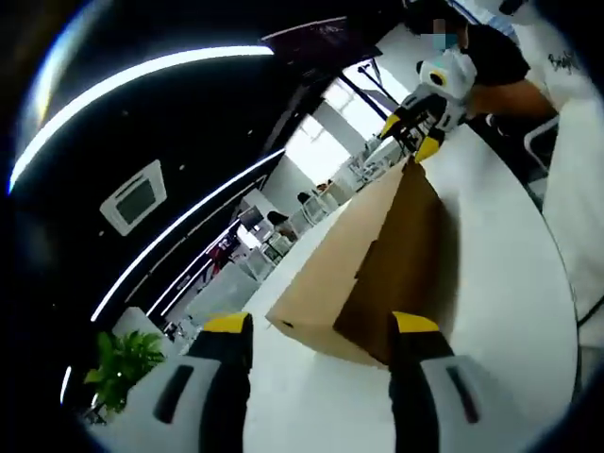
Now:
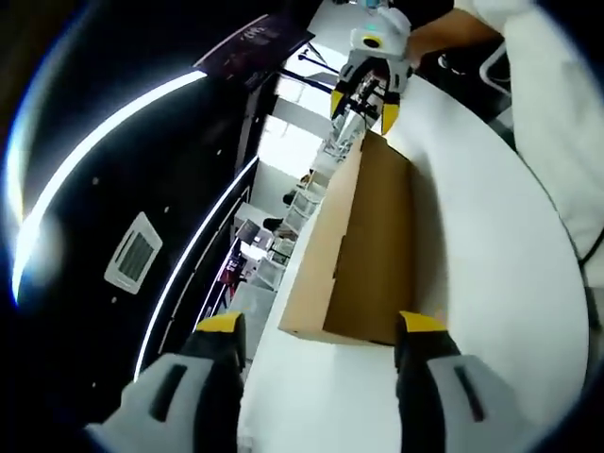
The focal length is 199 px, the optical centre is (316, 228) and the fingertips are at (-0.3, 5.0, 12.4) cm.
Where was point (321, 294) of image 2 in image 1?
[336, 292]
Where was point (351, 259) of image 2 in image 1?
[374, 266]
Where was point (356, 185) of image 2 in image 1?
[392, 203]
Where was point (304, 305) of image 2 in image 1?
[307, 300]
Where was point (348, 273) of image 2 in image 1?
[369, 278]
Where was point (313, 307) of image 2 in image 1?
[322, 302]
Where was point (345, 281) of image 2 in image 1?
[365, 285]
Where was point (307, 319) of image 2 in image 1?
[308, 315]
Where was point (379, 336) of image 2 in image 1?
[377, 349]
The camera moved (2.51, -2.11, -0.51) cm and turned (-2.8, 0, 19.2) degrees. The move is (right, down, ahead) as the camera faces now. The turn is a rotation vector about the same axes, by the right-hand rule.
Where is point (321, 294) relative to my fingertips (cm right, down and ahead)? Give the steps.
Same point in image 1: (336, 292)
Lens distortion: small
Corrected for the turn = (336, 292) rotated by (2.8, 0, -19.2) degrees = (354, 272)
Parallax in x = 354 - 321 = 33 px
Pixels from centre = 354 - 316 = 38 px
Depth = (focal length * move right - pixels from centre * move ahead) / parallax = (199 * 2.51 - 38 * (-0.51)) / 33 = (499.49 - (-19.38)) / 33 = 518.87 / 33 = 15.7 cm
Right of the camera: about 0.4 cm
Down from the camera: about 5.4 cm
Offset = (right, down, depth) - fingertips = (0.4, 5.4, 15.7) - (-0.3, 5.0, 12.4) = (0.7, 0.4, 3.3) cm
Between the fingers? no
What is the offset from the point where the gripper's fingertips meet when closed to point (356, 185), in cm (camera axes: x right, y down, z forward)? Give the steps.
Same point in image 1: (392, 203)
Lens distortion: too large to triangulate
Depth: about 20.7 cm
Right of the camera: about 4.3 cm
Down from the camera: about -4.7 cm
Offset = (right, down, depth) - fingertips = (4.3, -4.7, 20.7) - (-0.3, 5.0, 12.4) = (4.6, -9.7, 8.3) cm
Between the fingers? no
